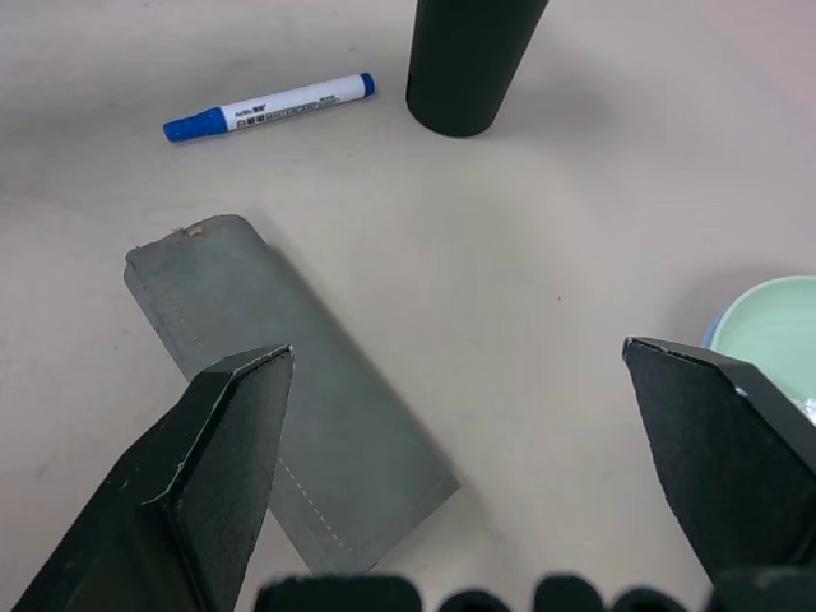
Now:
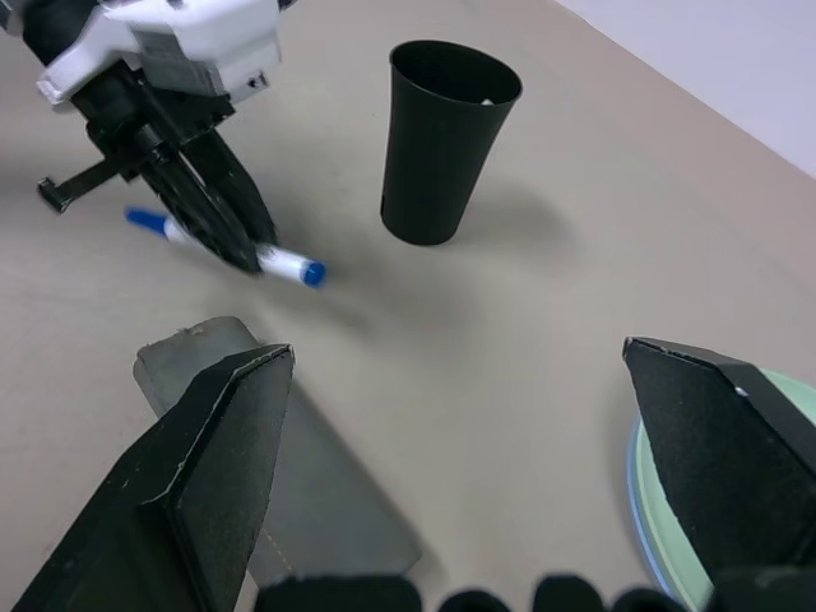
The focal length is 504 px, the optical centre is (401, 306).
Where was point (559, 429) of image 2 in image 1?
[605, 347]
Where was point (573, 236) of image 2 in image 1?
[628, 128]
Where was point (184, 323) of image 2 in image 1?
[182, 223]
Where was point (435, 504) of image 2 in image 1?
[465, 428]
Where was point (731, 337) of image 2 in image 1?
[806, 248]
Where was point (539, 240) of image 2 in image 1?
[589, 132]
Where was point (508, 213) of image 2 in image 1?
[553, 100]
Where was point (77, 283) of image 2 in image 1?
[60, 177]
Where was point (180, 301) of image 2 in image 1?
[177, 198]
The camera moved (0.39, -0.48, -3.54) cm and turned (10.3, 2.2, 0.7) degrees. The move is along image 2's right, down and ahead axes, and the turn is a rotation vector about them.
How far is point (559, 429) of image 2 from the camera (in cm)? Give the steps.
Same point in image 1: (605, 347)
Lens distortion: small
Corrected for the turn = (605, 347) rotated by (-10.3, -2.2, -0.7) degrees = (590, 437)
Disparity in x = 590 - 559 = 31 px
Pixels from centre = 590 - 401 = 189 px
Depth = (focal length * move right - pixels from centre * move ahead) / disparity = (504 * 0.39 - 189 * (-3.54)) / 31 = (196.56 - (-669.06)) / 31 = 865.62 / 31 = 27.9 cm
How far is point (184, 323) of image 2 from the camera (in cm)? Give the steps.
Same point in image 1: (182, 223)
Lens distortion: small
Corrected for the turn = (182, 223) rotated by (-10.3, -2.2, -0.7) degrees = (161, 317)
Disparity in x = 161 - 184 = -23 px
Pixels from centre = 161 - 401 = -240 px
Depth = (focal length * move right - pixels from centre * move ahead) / disparity = (504 * 0.39 - (-240) * (-3.54)) / (-23) = (196.56 - 849.6) / (-23) = -653.04 / (-23) = 28.4 cm
